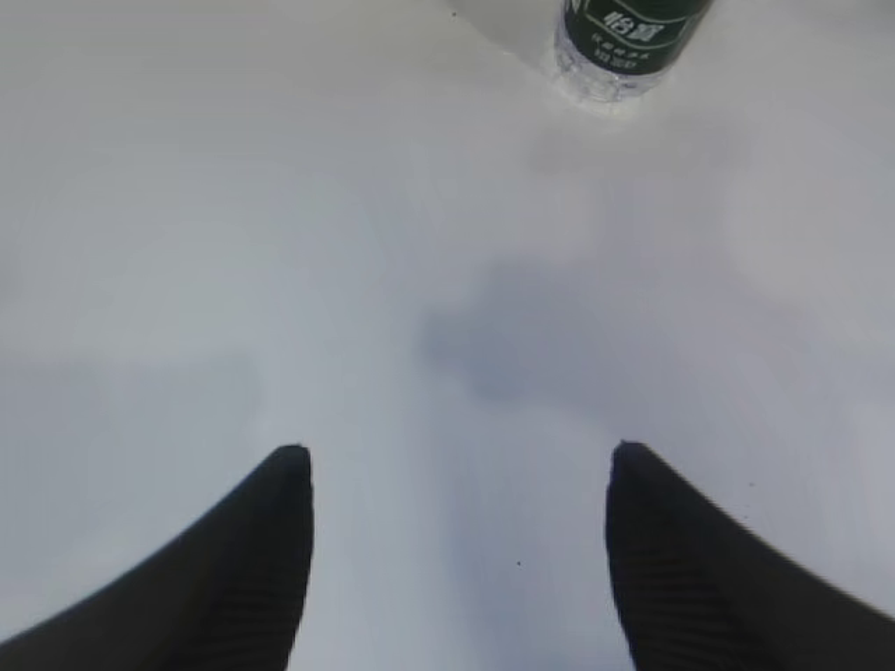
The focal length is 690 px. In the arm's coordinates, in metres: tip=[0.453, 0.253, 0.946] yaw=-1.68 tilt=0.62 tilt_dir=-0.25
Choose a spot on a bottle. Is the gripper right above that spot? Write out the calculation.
Bottle: pixel (617, 45)
Where the gripper would land: (411, 487)
Gap right in the image ≈ 0.081 m
Gap up in the image ≈ 0.184 m
Image right, in the arm's axes = (cos(yaw), sin(yaw)) = (cos(-1.68), sin(-1.68)) = (-0.109, -0.994)
Image up, in the arm's axes = (-sin(yaw), cos(yaw)) = (0.994, -0.109)
Move = gap right × image right + gap up × image up = 0.081 × (-0.109, -0.994) + 0.184 × (0.994, -0.109) = (0.174, -0.101) m
Target = tip + move = (0.453, 0.253) + (0.174, -0.101) = (0.627, 0.152) m
Distance to move = √(0.174² + (-0.101)²) = 0.201 m
Lined up (within 0.02 m)? 0.201 ≥ 0.02, so no
